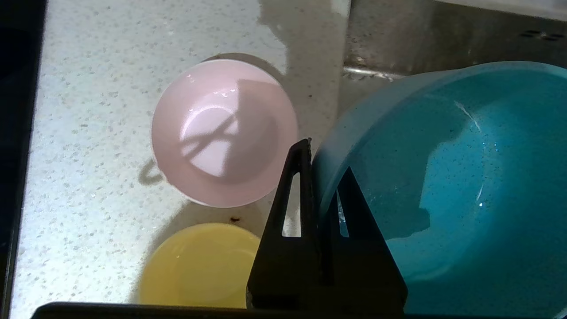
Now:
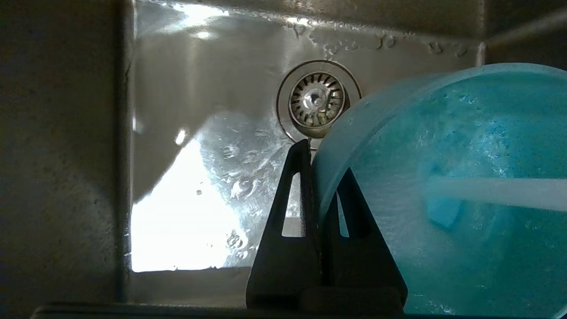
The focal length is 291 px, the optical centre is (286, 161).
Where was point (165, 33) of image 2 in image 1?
[352, 86]
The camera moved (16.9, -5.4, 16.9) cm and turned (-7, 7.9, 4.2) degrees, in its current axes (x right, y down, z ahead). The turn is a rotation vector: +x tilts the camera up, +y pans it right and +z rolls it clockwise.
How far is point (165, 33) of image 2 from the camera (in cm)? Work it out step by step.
Match in image 1: (352, 86)
Lens distortion: small
Without the rotation = (352, 86) rotated by (7, -7.9, -4.2) degrees = (306, 45)
Parallax in x = 306 − 165 = 141 px
Pixels from centre = 306 − 286 = 20 px
Depth = (focal length × move right − pixels from centre × move ahead) ÷ parallax = (291 × 16.9 − 20 × 16.9) ÷ 141 = (4917.9 − 338) ÷ 141 = 4579.9 ÷ 141 = 32.5 cm
